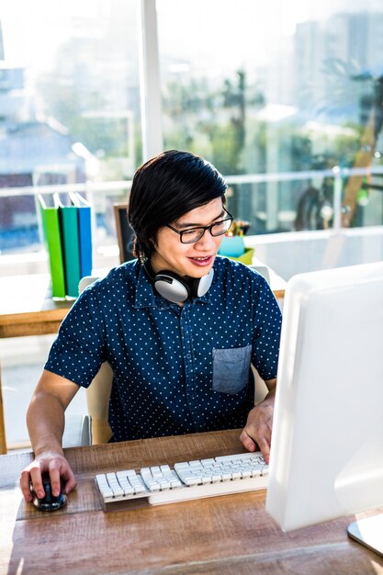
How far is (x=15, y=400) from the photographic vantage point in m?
3.19

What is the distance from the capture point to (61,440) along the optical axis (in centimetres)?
146

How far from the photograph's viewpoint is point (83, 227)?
2396 mm

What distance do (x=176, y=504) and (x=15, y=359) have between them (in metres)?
2.04

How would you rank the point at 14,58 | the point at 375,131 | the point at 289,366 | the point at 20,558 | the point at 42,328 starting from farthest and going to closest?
the point at 375,131 > the point at 14,58 > the point at 42,328 > the point at 20,558 > the point at 289,366

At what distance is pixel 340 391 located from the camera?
0.98 meters

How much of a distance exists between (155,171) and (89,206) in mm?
873

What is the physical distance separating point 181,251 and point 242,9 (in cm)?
168

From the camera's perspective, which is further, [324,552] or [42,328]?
[42,328]

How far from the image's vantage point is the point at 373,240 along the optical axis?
342cm

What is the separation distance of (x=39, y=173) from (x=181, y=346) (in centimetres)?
151

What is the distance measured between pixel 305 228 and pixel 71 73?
118cm

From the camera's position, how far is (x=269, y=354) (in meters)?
1.69

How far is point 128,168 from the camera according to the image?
3.00 meters

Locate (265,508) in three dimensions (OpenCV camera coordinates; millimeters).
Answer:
(112, 332, 1142)

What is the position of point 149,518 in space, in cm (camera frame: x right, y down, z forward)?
(-7, 37, 121)

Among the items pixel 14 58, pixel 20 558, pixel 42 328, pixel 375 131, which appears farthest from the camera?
pixel 375 131

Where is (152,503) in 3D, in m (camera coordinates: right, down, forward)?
(-0.06, 0.35, 1.24)

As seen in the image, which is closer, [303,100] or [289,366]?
[289,366]

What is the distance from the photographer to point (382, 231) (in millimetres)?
3430

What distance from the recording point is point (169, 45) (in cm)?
292

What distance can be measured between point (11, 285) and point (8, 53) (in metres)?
0.86

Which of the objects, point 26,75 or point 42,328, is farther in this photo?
point 26,75
